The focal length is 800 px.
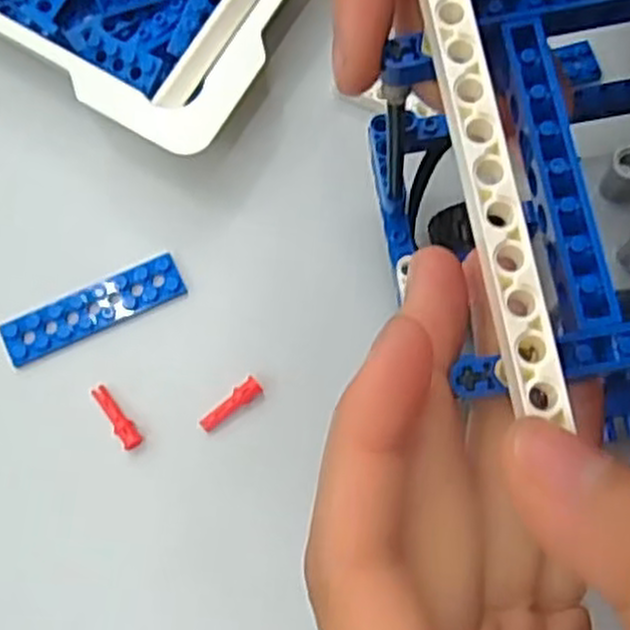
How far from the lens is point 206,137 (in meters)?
0.267

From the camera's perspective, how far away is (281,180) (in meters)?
0.288

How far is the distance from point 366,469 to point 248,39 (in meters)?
0.189

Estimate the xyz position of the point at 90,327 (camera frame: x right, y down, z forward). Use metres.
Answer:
(-0.077, 0.004, 0.276)

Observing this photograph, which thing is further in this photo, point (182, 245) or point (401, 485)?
point (182, 245)

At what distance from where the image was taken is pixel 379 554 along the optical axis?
0.430 feet

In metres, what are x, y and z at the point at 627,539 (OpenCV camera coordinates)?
(0.044, 0.031, 0.110)

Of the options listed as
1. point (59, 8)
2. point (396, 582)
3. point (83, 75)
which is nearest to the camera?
point (396, 582)

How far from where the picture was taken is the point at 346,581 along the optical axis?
0.423 feet

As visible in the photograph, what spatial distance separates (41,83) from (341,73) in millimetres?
168

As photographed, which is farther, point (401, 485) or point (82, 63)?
point (82, 63)

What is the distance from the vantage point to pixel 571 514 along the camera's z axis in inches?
4.50

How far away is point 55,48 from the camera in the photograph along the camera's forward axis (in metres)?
0.272

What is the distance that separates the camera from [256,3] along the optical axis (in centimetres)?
27.8

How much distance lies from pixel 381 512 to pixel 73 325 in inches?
6.82

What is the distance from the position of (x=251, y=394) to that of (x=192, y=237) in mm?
61

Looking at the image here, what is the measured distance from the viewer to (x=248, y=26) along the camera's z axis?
0.907 feet

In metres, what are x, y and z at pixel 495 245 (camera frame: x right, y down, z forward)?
(0.031, -0.012, 0.136)

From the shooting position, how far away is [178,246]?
28.8 cm

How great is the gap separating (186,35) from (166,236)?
7.1 cm

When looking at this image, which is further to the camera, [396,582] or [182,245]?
[182,245]

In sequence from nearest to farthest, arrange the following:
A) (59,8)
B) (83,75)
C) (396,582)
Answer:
(396,582), (83,75), (59,8)
